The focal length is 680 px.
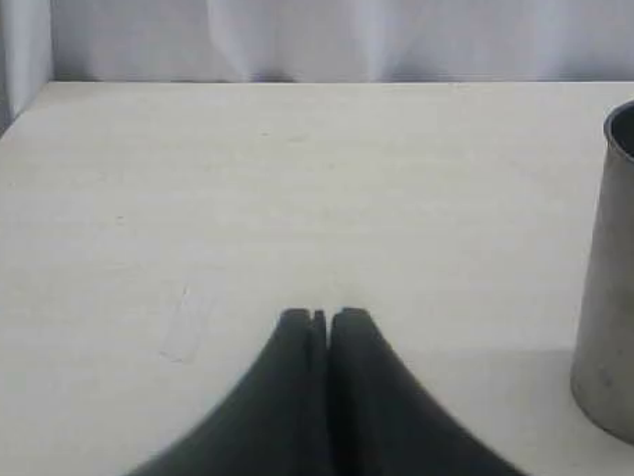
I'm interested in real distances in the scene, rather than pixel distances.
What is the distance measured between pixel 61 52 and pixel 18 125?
9.9 centimetres

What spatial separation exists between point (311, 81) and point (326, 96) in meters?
0.040

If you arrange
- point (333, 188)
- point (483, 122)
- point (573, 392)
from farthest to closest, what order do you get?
point (483, 122)
point (333, 188)
point (573, 392)

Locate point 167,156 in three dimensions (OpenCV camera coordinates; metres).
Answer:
(-0.123, -0.067, 0.561)

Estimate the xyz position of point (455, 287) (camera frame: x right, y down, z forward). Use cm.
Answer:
(8.5, 3.0, 41.7)

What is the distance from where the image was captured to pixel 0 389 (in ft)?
1.185

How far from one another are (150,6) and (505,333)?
0.455m

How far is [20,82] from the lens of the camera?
0.639 meters

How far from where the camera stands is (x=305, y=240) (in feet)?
1.508

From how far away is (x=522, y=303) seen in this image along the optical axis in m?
0.405

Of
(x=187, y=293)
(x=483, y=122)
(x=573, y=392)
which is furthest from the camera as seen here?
(x=483, y=122)

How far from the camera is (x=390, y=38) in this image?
2.172 feet

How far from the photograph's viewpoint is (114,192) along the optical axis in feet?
1.695

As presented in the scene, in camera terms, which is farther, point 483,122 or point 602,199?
point 483,122

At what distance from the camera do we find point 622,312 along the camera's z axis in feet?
0.946

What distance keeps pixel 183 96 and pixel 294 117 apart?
120mm

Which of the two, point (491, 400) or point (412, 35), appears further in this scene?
point (412, 35)

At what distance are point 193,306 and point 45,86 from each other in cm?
38.3

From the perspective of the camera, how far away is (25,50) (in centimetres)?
63.5

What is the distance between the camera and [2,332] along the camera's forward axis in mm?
396

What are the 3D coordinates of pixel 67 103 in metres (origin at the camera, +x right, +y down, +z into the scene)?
(-0.236, -0.128, 0.650)

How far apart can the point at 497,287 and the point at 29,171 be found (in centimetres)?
37.0

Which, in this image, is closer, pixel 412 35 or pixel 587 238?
pixel 587 238
